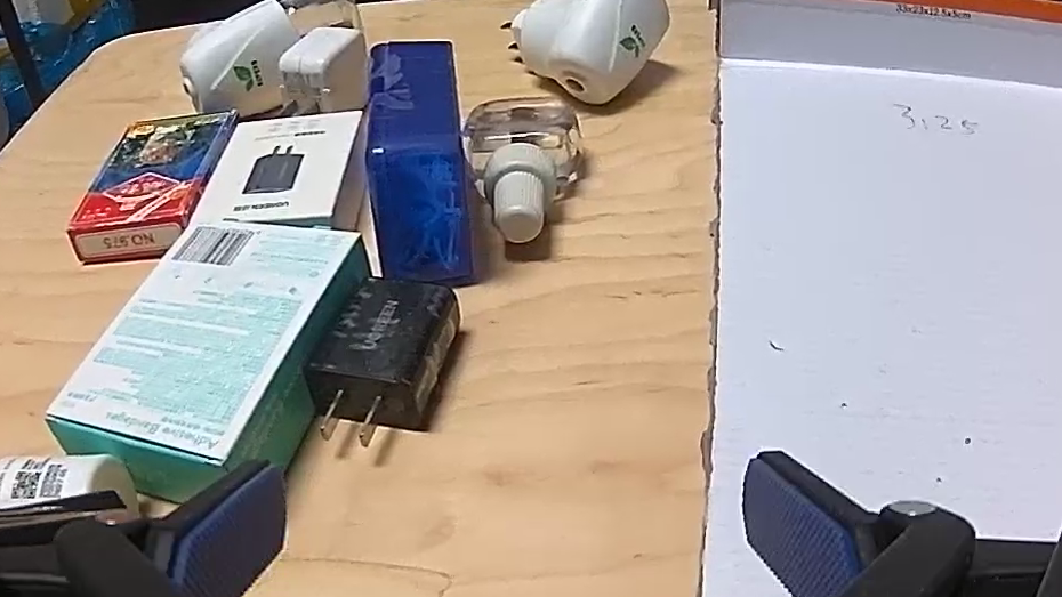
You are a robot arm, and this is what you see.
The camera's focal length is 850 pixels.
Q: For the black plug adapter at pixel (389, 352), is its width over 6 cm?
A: no
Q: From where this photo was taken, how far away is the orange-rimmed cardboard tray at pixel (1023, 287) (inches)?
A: I'd say 10.1 in.
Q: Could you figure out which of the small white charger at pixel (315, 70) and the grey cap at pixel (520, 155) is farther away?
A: That's the small white charger.
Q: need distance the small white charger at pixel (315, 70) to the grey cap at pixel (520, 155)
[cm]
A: Just about 10.8 cm.
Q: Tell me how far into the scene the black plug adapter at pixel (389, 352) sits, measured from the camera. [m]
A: Roughly 0.238 m.
